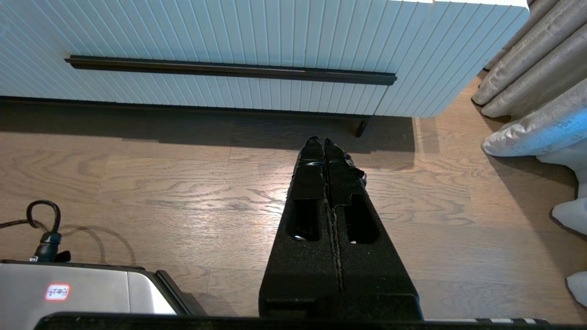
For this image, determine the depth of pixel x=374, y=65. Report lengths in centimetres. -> 52.3
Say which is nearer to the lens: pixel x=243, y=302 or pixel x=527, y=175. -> pixel x=243, y=302
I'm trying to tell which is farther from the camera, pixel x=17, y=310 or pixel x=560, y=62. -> pixel x=560, y=62
